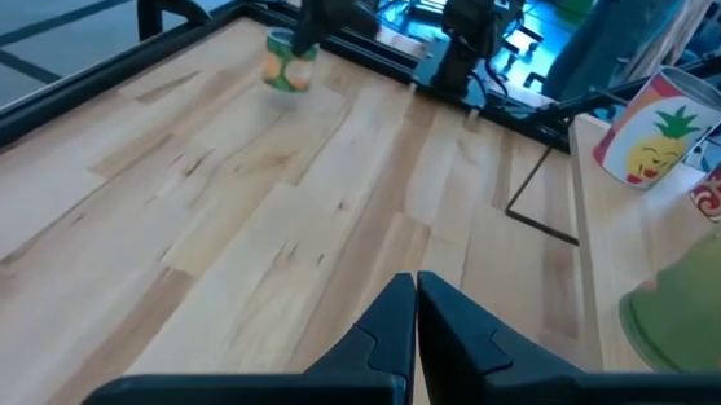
Distance of the point at (86, 20) from the lens? [m] Digits only.
2.217

Depth to the point at (123, 30), please. [m] Digits only.
2.242

Does the point at (3, 311) appear deeper in the image than the point at (18, 66)? Yes or no?
no

The point at (78, 321) — depth? [m] Digits only.
0.308

The point at (53, 92) farther than the point at (588, 269) by? [m] Digits only.
0.169

The point at (123, 30) to the point at (86, 20), how far? [m] Digits only.
0.181

